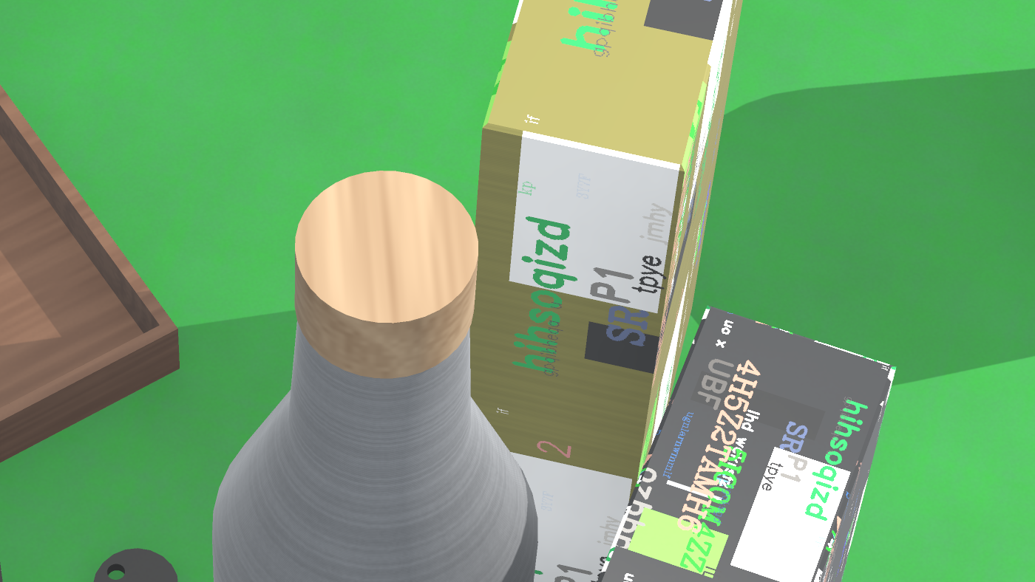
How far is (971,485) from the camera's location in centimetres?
86.7

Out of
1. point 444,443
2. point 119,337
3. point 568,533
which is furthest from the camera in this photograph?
point 119,337

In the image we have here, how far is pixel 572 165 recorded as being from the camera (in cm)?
70.2

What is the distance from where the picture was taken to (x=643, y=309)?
736mm

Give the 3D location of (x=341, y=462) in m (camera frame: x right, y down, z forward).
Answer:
(-0.030, 0.029, 0.647)

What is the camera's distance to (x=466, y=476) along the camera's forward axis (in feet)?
2.17

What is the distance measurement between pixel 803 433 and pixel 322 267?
11.2 cm

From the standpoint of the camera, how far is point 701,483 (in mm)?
675

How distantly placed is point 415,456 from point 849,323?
26.3cm

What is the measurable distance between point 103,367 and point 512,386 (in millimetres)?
123

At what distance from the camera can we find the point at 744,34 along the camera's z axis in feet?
3.07

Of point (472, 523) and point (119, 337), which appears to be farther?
point (119, 337)

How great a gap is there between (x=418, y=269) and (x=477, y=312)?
137mm

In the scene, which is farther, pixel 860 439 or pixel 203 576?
pixel 203 576

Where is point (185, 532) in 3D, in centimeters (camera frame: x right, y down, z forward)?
(-7.5, 5.4, 84.9)

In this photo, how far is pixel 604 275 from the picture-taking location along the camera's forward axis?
729 mm

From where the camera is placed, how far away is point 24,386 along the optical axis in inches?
34.04

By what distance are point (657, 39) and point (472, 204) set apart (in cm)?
19.7

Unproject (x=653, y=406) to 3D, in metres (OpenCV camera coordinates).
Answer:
(0.029, 0.024, 0.792)

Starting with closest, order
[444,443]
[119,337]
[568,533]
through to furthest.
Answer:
[444,443] → [568,533] → [119,337]

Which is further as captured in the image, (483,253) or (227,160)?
(227,160)

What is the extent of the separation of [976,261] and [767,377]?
0.22 metres

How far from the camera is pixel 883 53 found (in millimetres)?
933
